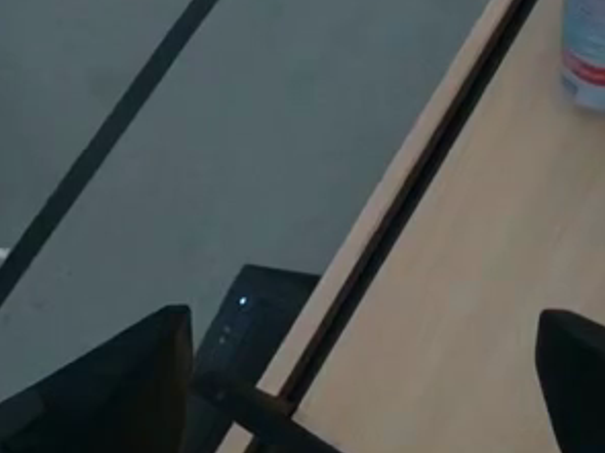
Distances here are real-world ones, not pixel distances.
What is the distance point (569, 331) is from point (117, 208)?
155.6 cm

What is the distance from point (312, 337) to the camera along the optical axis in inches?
16.32

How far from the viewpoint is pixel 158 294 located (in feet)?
4.786

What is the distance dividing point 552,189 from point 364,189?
1.038 metres

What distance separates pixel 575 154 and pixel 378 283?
0.139 meters

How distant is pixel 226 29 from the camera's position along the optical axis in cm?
170.9

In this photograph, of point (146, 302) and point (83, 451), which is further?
point (146, 302)

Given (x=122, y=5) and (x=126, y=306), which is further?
(x=122, y=5)

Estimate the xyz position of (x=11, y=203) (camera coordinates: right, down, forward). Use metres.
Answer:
(-0.725, -0.056, 1.674)

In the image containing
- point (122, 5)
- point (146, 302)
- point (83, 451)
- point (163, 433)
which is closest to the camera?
point (83, 451)

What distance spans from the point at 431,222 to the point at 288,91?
1.232 meters

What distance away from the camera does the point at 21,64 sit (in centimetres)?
185.8

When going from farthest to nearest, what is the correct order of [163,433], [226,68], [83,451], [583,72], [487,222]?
[226,68] > [487,222] > [583,72] > [163,433] > [83,451]

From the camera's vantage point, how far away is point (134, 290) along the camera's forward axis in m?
1.477

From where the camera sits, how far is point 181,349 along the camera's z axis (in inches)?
3.49

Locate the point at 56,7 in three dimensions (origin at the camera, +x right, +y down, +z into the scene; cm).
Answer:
(-70.2, -62.8, 191.7)

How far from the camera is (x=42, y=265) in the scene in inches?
62.00

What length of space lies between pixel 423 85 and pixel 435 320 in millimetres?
1187

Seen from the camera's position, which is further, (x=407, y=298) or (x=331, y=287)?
(x=331, y=287)

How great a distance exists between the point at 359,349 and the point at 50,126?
5.118ft

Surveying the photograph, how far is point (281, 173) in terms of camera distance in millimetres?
1491

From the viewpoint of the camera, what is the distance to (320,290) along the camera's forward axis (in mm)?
437

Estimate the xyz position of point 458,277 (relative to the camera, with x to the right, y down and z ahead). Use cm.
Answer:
(8.9, 2.9, 37.7)
